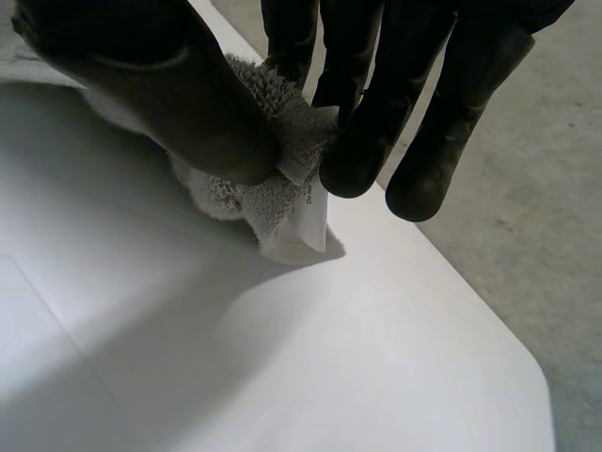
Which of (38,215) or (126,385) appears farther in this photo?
(38,215)

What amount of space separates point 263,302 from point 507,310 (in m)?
0.490

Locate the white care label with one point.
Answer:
(312, 212)

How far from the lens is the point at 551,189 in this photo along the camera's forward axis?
538 millimetres

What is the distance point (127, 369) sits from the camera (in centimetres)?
22.2

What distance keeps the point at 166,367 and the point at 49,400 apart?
64 mm

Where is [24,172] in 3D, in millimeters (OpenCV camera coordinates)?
(-196, -36, 264)

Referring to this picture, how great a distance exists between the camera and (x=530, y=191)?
1.812ft

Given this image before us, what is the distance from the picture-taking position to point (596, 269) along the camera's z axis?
0.539m

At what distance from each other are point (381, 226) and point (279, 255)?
0.238 metres

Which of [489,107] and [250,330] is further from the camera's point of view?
[489,107]

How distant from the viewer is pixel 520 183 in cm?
55.6

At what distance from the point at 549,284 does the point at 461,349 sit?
0.717 ft

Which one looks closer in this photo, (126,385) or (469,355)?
(126,385)

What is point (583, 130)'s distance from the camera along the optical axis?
1.641ft

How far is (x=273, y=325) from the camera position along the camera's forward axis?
12.22 inches

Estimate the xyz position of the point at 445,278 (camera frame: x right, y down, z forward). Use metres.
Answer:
(0.234, 0.088, 0.587)

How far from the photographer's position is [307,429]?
0.884 feet
